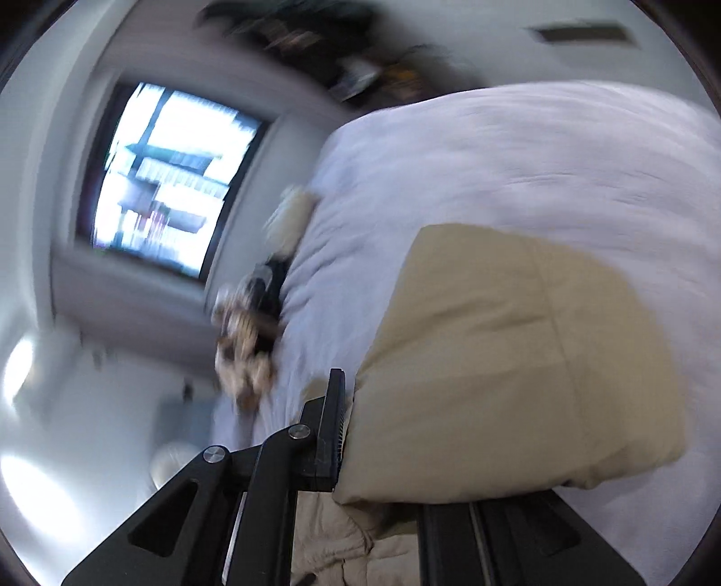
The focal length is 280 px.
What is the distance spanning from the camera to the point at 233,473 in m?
0.063

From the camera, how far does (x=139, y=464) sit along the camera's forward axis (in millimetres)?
1135

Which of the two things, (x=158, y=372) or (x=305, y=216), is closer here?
(x=305, y=216)

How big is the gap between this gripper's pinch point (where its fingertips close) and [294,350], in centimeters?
62.3

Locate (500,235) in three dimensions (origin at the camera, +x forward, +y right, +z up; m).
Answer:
(0.120, 0.073, 0.035)

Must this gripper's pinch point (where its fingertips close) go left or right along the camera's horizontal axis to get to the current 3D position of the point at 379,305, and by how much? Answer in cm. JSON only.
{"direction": "right", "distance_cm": 4.0}

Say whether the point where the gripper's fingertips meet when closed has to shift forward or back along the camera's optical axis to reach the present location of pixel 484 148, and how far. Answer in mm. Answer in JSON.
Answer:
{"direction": "forward", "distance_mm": 154}

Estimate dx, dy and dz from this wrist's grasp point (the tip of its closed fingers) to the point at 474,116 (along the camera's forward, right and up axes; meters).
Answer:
(0.166, 0.169, 0.306)

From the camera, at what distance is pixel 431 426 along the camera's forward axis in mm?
65

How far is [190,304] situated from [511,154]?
2121 mm

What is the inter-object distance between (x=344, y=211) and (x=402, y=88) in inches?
40.61

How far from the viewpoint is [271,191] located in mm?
1571

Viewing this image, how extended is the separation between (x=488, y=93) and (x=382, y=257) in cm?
33.2

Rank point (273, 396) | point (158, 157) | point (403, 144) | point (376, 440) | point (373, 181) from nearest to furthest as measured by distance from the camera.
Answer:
point (376, 440)
point (403, 144)
point (373, 181)
point (273, 396)
point (158, 157)

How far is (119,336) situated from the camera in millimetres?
1612

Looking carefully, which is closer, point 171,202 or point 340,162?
point 340,162

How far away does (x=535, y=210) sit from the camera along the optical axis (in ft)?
0.701

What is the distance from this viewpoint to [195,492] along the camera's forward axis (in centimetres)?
5.1

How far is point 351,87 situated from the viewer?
1.110 meters

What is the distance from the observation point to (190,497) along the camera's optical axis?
0.162 feet

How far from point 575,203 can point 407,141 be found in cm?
39.9

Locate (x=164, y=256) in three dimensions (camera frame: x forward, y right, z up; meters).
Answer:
(1.799, -1.500, 0.405)

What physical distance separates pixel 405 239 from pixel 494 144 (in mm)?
203

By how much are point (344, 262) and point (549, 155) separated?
46.8 cm

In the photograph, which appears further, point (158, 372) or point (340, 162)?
point (158, 372)

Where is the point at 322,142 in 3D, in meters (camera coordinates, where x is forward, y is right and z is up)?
(1.466, -0.188, 0.999)

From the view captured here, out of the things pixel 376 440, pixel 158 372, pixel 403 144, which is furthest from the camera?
pixel 158 372
